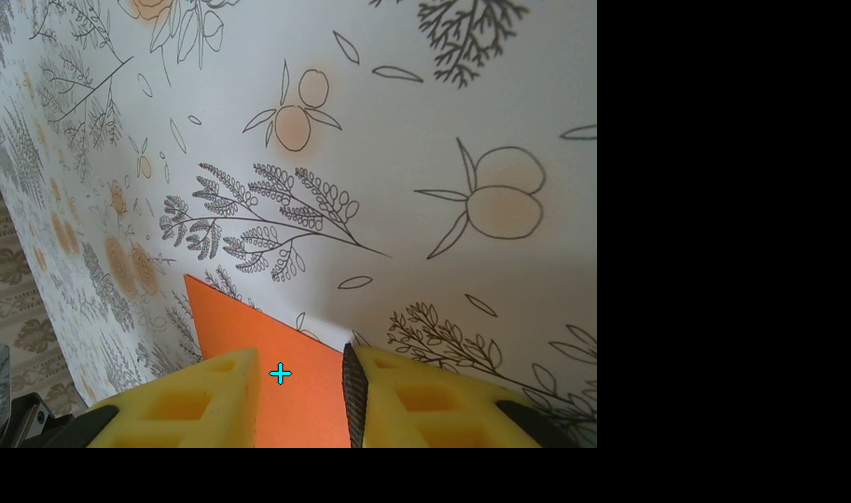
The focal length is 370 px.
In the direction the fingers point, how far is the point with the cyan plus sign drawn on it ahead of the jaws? 2.0 cm.
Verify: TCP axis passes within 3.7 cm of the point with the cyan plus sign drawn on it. Yes.
